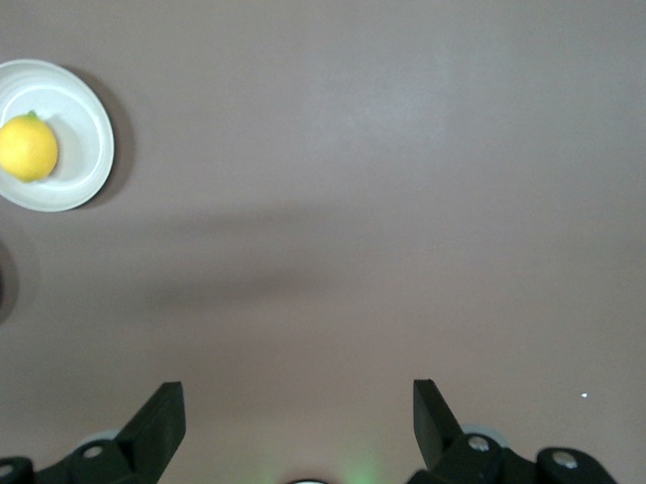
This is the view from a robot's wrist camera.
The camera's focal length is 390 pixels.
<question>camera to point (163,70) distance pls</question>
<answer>53.2 centimeters</answer>
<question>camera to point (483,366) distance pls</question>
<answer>63.9 centimeters</answer>
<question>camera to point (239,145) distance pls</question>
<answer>55.6 centimeters</answer>
